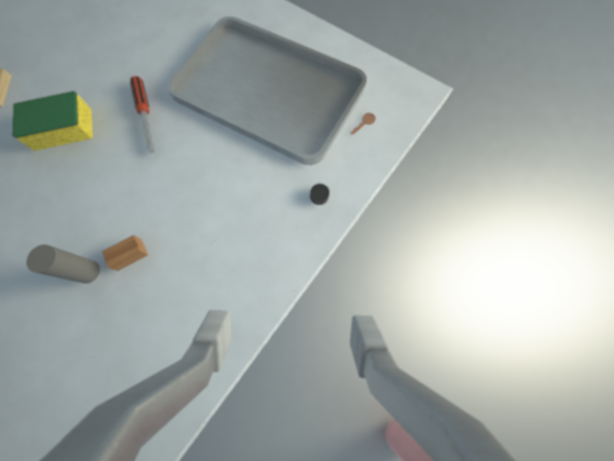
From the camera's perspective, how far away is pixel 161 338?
1.183ft

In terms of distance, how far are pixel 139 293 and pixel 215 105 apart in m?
0.307

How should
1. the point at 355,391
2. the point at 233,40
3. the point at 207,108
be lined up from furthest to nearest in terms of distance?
1. the point at 355,391
2. the point at 233,40
3. the point at 207,108

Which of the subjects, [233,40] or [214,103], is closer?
[214,103]

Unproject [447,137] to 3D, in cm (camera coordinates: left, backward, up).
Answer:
(-53.7, -120.3, 35.3)

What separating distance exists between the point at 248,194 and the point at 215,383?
0.253 meters

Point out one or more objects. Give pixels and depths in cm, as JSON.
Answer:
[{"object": "key", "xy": [366, 120], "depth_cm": 47.3}, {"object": "tray", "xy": [269, 89], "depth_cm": 48.7}, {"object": "sponge", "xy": [52, 121], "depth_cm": 41.5}, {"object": "cylinder", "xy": [62, 264], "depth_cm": 32.2}, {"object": "screwdriver", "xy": [142, 107], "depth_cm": 45.2}, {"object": "block", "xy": [125, 253], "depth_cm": 37.2}]

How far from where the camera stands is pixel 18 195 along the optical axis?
1.370 ft

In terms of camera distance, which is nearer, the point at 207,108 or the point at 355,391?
the point at 207,108

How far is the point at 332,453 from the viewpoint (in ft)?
2.757

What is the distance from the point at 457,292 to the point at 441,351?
0.657 feet

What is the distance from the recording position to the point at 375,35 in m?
1.365

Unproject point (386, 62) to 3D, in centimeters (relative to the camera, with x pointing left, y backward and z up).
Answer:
(-12.9, -51.4, 27.5)

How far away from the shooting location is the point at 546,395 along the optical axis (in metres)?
0.915

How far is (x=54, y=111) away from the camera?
42.0cm

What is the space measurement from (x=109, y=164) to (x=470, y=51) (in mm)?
1494

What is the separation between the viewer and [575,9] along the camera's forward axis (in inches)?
56.57

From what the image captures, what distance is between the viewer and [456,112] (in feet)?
4.075
